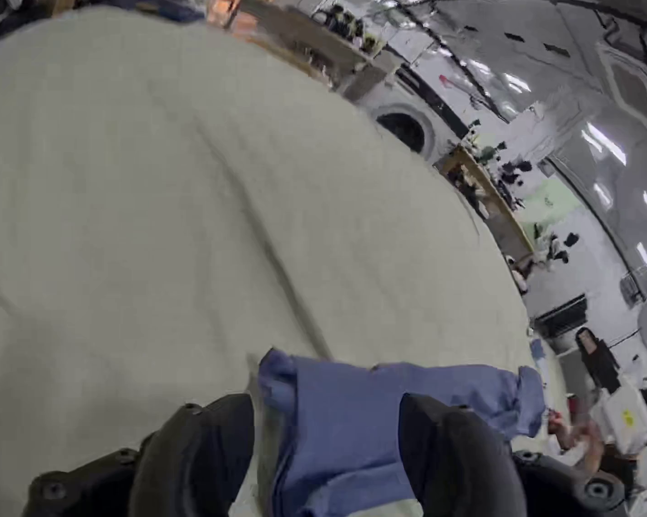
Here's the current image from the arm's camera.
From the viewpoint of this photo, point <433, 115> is 119.1 cm away.
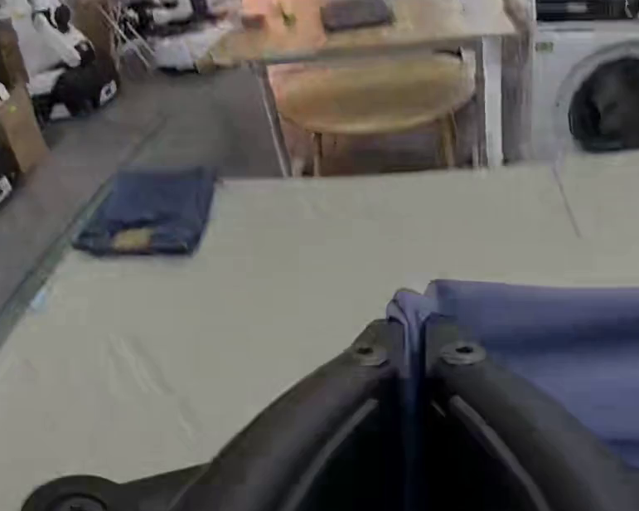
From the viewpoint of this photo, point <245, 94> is 300.6 cm away.
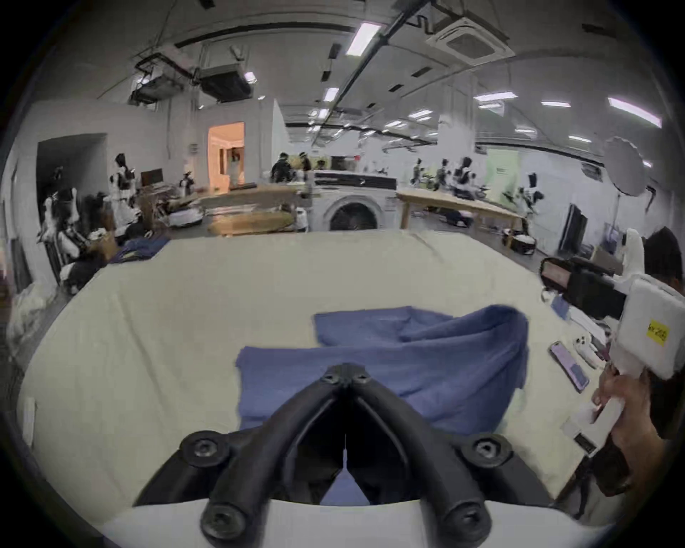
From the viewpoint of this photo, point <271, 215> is 175.5 cm away.
